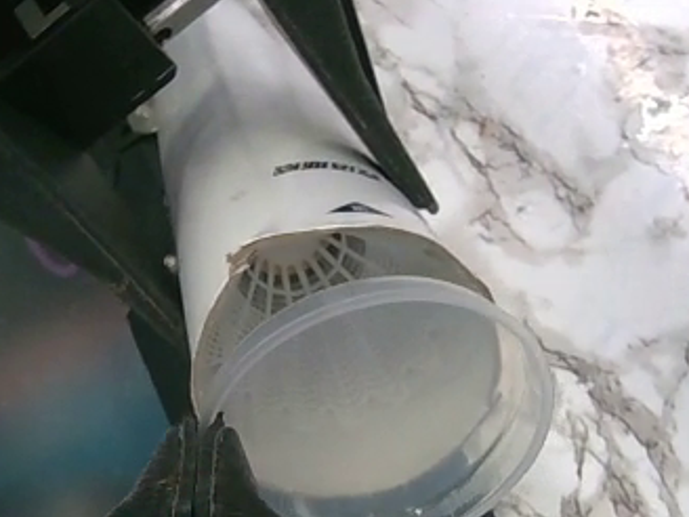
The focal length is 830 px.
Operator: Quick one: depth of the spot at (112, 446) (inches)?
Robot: 20.6 in
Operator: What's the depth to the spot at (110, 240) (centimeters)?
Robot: 19.9 cm
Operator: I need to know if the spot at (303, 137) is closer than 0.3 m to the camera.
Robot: Yep
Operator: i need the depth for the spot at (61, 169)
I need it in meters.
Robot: 0.204 m
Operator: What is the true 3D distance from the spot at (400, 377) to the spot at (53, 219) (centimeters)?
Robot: 9.2 cm
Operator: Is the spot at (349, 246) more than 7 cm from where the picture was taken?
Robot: Yep
